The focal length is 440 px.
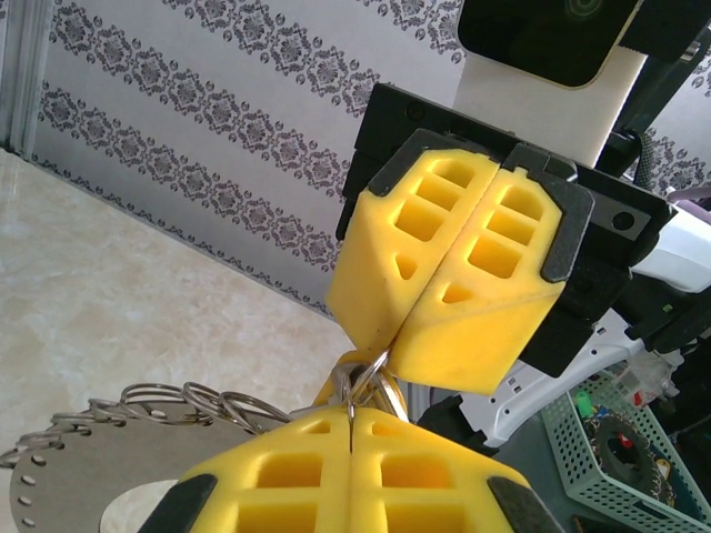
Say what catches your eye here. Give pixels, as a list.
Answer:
- keyring (167,403)
- key (343,381)
- green mesh basket (621,443)

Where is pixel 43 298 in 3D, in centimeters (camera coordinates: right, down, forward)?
(-36.4, 3.4, 51.8)

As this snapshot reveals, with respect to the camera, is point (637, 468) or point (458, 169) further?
point (637, 468)

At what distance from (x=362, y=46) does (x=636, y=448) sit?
2.727 feet

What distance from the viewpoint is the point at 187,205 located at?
76.8 cm

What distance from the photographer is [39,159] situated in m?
0.756

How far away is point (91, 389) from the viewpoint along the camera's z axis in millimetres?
465

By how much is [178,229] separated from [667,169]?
80.0cm

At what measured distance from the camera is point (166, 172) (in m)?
0.742

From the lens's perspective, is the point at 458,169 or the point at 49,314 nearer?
the point at 458,169

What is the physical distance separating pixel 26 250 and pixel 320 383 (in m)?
0.428

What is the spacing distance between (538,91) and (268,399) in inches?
20.34

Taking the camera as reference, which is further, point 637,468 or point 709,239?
point 637,468

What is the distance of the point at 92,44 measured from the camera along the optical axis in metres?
0.651

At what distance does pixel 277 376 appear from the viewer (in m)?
0.606

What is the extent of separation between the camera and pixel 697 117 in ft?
1.966

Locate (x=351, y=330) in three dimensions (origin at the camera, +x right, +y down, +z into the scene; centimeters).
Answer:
(0.1, 1.4, 10.2)

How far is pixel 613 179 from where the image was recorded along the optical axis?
13.8 centimetres
